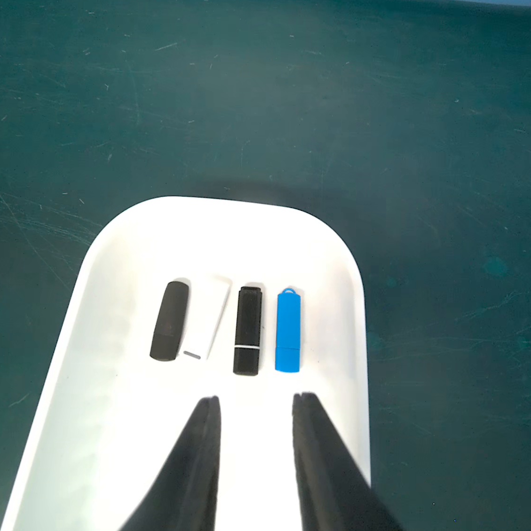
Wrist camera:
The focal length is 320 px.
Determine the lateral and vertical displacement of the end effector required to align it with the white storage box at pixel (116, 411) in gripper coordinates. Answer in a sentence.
Go 9.2 cm left and 10.4 cm down.

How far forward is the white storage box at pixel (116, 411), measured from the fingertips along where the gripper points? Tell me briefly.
Around 8.2 cm forward.

